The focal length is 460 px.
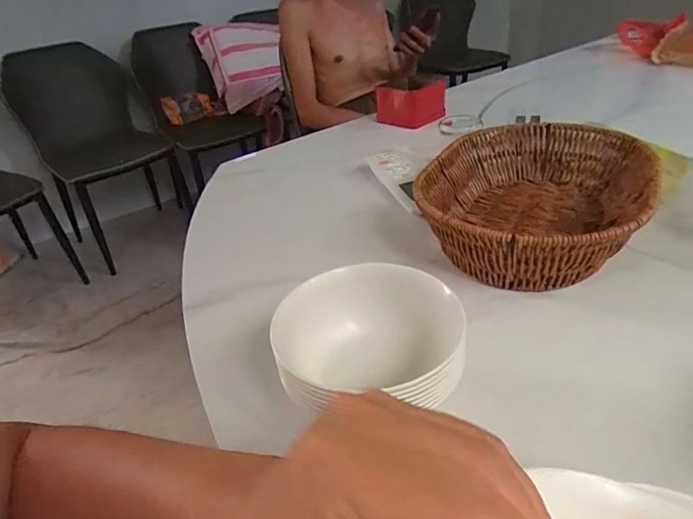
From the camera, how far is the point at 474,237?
37.1cm

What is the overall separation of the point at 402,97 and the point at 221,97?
2.072 metres

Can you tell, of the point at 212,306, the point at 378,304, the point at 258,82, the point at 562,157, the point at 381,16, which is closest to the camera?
the point at 378,304

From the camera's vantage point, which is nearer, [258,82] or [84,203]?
[84,203]

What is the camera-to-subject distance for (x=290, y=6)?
1511mm

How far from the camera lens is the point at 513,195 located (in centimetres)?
54.0

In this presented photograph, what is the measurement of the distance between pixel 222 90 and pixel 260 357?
250.1 centimetres

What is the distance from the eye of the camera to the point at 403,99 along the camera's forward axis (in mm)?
839

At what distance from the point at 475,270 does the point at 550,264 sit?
6.3cm

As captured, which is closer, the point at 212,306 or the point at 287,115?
the point at 212,306

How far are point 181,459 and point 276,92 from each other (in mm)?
2468

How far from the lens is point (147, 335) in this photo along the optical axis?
175.2 cm

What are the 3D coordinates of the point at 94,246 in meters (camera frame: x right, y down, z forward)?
(-1.340, -0.068, 2.468)

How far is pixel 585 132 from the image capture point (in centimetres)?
55.0

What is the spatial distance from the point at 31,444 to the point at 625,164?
57.3 centimetres

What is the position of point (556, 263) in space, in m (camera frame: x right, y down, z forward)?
(0.165, 0.003, 0.366)

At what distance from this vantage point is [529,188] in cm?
55.0

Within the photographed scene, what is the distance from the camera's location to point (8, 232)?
235.9 centimetres

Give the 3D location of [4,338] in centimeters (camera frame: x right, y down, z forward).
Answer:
(-136.1, 31.5, 185.1)

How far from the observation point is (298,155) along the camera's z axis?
2.586ft

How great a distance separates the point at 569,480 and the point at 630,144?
438mm

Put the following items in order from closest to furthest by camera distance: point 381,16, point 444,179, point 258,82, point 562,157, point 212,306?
point 212,306 < point 444,179 < point 562,157 < point 381,16 < point 258,82

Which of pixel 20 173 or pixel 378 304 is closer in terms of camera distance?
pixel 378 304
